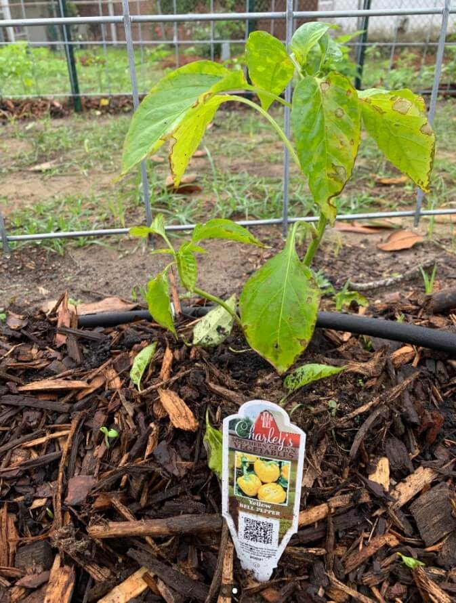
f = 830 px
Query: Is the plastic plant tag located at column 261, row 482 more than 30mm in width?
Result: Yep.
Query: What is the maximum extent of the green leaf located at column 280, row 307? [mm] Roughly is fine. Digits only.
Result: 104
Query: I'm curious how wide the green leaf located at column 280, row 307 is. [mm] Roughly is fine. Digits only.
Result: 56
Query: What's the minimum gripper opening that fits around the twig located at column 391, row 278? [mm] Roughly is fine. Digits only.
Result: 9
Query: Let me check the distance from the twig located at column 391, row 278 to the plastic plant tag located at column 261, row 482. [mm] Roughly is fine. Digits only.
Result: 466
